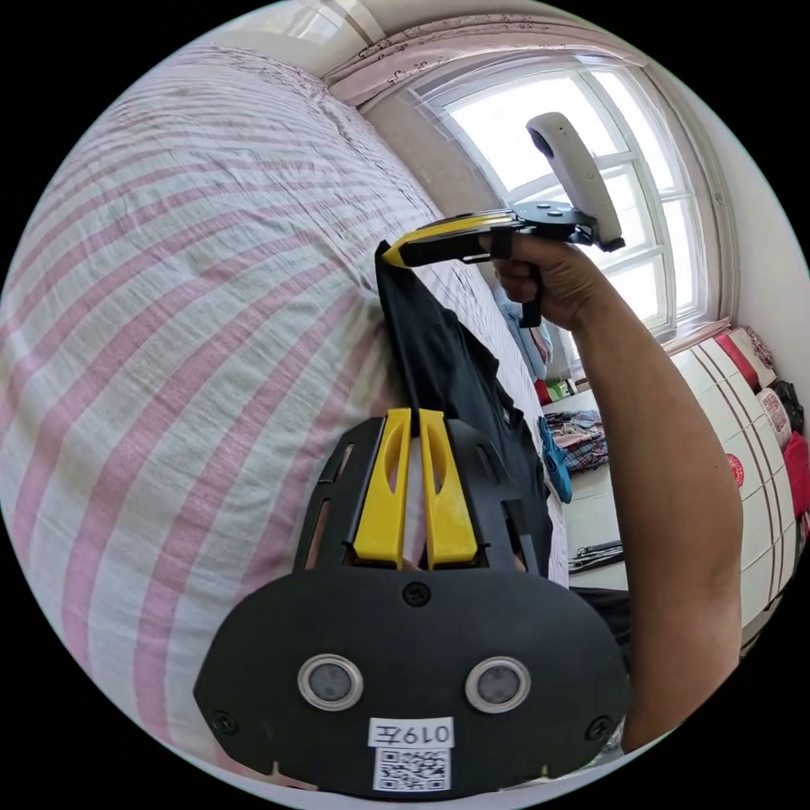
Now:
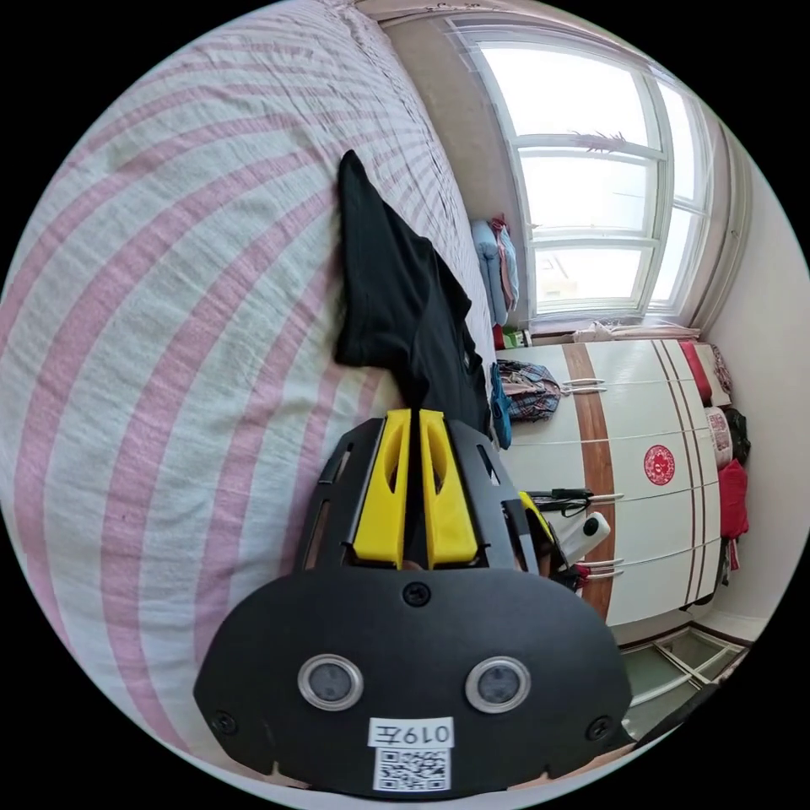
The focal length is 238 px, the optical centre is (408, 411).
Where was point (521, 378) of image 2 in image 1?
[574, 427]
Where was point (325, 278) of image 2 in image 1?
[360, 354]
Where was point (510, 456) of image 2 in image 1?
[575, 511]
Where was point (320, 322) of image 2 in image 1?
[358, 387]
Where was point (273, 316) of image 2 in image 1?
[324, 382]
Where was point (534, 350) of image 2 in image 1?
[581, 396]
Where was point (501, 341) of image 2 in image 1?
[546, 395]
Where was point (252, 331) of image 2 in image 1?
[309, 391]
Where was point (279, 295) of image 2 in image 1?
[326, 368]
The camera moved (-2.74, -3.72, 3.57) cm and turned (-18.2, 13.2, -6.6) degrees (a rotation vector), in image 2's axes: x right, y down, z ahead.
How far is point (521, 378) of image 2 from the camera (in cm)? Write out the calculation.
Match in image 1: (574, 427)
Lens distortion: too large to triangulate
Depth by eye ≈ 248.4 cm
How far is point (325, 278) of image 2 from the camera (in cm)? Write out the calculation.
Match in image 1: (360, 354)
Lens distortion: too large to triangulate
Depth by eye ≈ 17.2 cm
